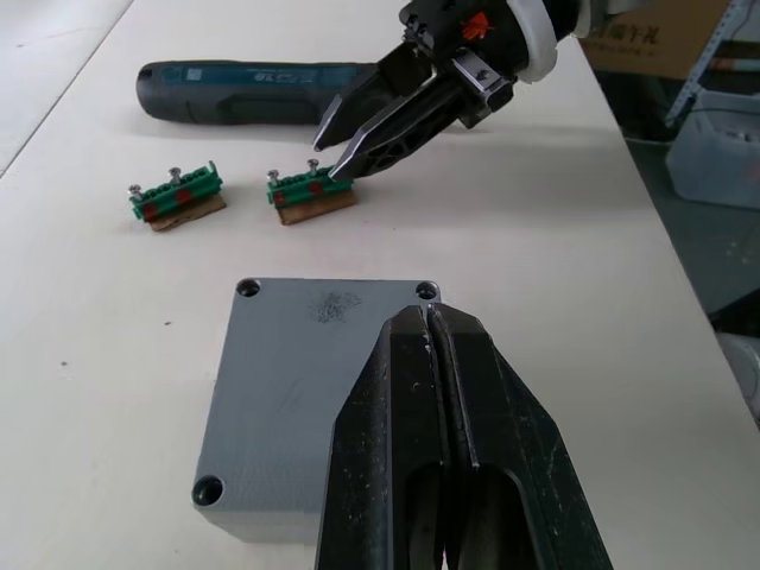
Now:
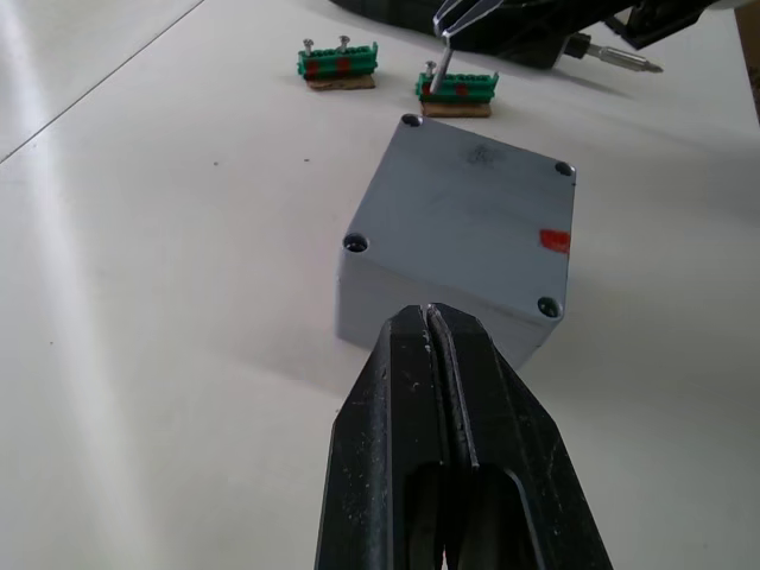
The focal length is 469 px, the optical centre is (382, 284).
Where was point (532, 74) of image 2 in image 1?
hidden
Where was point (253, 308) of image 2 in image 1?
[134, 542]
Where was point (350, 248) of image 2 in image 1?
[202, 500]
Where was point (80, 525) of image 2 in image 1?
out of view
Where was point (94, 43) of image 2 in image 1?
out of view
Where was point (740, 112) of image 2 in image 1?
[598, 121]
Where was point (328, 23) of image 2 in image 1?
[157, 143]
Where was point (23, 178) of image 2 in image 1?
out of view
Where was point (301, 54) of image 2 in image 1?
[132, 200]
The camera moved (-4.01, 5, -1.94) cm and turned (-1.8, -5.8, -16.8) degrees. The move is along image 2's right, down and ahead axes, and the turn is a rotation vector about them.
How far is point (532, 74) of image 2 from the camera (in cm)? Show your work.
Same point in image 1: hidden, so can't triangulate
Estimated depth ≈ 31.8 cm
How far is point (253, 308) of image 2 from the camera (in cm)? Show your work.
Same point in image 1: (134, 542)
Lens distortion: small
Without the rotation = (134, 542) rotated by (1.8, 5.8, 16.8) degrees = (138, 440)
Parallax in y = 440 - 308 = 132 px
Pixels from centre = 440 - 284 = 156 px
Depth = (focal length · move down - pixels from centre · move ahead) / parallax = (469 · 5 - 156 · (-1.94)) / 132 = (2345 - (-302.64)) / 132 = 2647.64 / 132 = 20.1 cm
